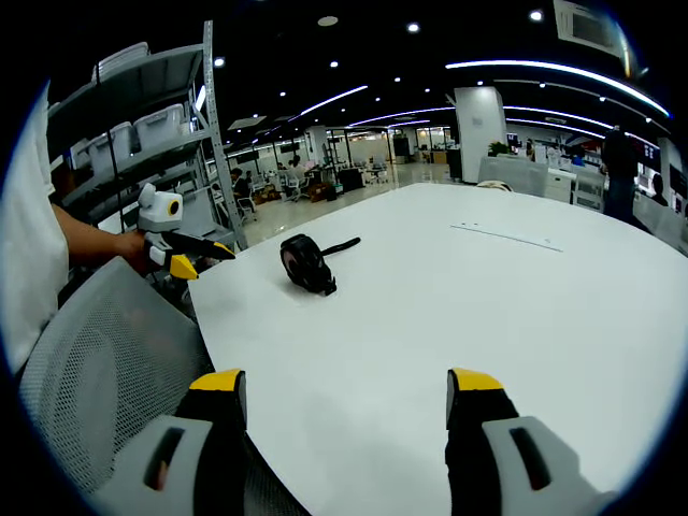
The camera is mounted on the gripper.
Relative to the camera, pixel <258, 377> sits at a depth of 22.6 centimetres.
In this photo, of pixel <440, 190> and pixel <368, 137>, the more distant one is pixel <368, 137>.
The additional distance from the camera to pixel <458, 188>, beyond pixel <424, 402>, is 76.6 centimetres.
